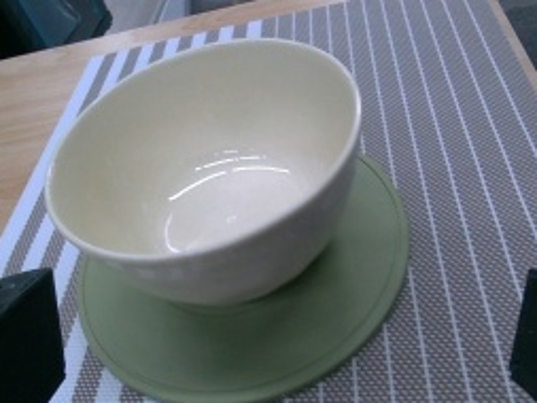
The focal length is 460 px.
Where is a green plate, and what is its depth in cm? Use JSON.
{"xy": [206, 357], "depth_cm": 18.7}
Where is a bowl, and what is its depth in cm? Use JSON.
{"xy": [202, 168], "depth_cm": 22.9}
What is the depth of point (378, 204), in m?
0.213
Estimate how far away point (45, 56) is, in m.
0.420
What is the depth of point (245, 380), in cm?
17.8
